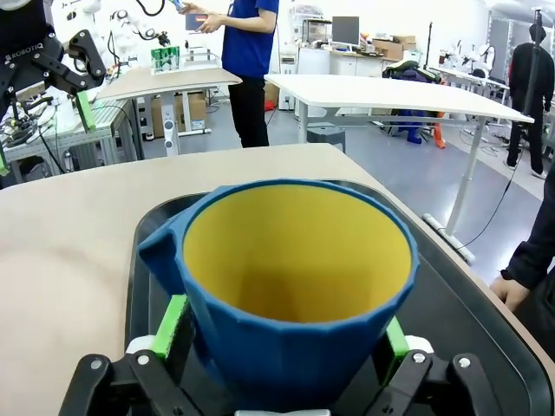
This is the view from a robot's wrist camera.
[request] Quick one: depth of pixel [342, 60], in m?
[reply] 3.174 metres
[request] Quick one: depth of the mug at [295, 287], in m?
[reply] 0.146 metres
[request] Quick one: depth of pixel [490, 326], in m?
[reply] 0.195 metres
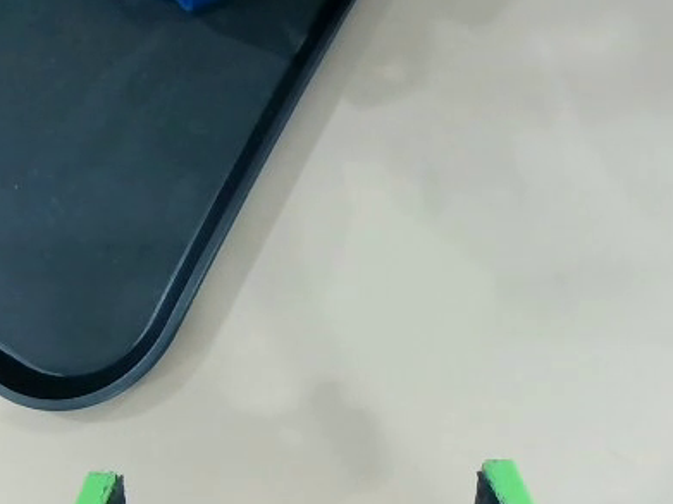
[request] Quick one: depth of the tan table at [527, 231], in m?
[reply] 0.259 metres
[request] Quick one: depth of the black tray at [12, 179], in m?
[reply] 0.264 metres
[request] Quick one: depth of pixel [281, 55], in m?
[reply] 0.273 metres
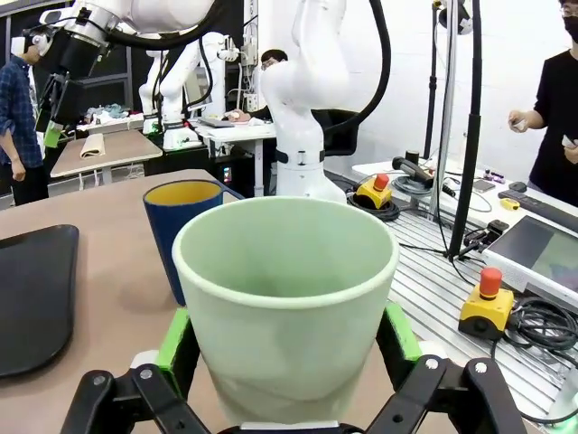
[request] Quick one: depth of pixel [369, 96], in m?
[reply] 3.021 metres
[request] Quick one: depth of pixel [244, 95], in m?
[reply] 4.607 metres
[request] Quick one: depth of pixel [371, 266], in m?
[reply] 0.125 metres
